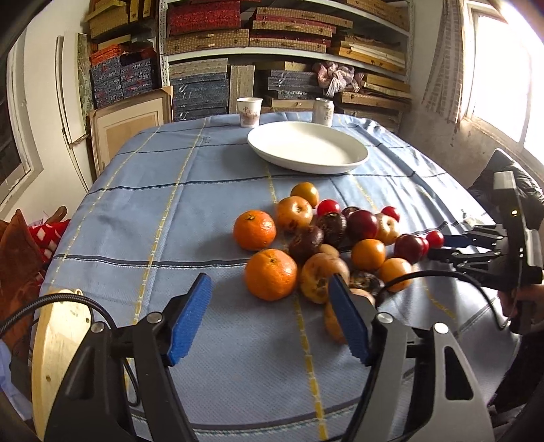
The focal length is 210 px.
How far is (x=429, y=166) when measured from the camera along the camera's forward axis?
44.1 centimetres

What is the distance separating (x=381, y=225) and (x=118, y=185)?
43.5 centimetres

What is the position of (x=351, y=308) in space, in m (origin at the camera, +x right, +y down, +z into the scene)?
(0.035, 0.036, 0.079)

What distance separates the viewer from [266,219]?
22.2 centimetres

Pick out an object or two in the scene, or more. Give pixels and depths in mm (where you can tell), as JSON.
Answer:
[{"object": "empty white plate", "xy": [308, 147], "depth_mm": 446}, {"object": "drink can", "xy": [323, 112], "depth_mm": 554}, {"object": "wooden board", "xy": [58, 343]}, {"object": "paper cup", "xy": [249, 112], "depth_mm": 523}, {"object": "blue checked tablecloth", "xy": [143, 220], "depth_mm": 258}]

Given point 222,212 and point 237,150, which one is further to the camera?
point 237,150

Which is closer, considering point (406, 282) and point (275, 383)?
point (275, 383)

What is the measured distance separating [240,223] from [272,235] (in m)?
0.037

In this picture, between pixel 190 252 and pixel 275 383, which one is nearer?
pixel 275 383

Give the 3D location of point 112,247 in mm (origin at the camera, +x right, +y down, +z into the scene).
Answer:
(-206, 30, 218)

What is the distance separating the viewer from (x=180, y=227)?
0.253m

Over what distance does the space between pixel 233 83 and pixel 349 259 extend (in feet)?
4.594

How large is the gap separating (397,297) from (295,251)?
12.3 cm

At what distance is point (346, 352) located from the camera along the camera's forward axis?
14.3 centimetres

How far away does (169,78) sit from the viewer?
1.017m

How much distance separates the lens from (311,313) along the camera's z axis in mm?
176

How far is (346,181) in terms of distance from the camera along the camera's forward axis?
1.155 ft

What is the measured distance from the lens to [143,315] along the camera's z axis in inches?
6.40
